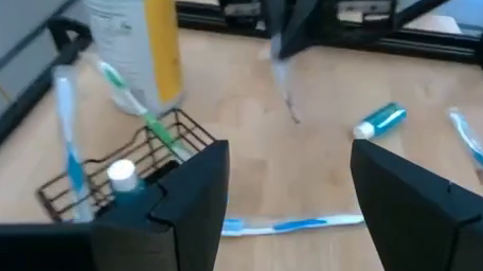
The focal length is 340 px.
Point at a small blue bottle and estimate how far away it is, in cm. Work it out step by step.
Position in the image: (128, 184)
Edges: (113, 186), (136, 174)
Size in the image = sqrt((136 - 113)^2 + (186 - 174)^2) = 26 px
Real size: about 2.2 cm
Depth = focal length * real size / size in the image = 340 * 2.2 / 26 = 28.8 cm
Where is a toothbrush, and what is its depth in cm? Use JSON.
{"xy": [65, 86], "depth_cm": 27.3}
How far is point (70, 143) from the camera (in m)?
0.286
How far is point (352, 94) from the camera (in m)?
0.556
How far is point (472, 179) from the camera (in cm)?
44.5
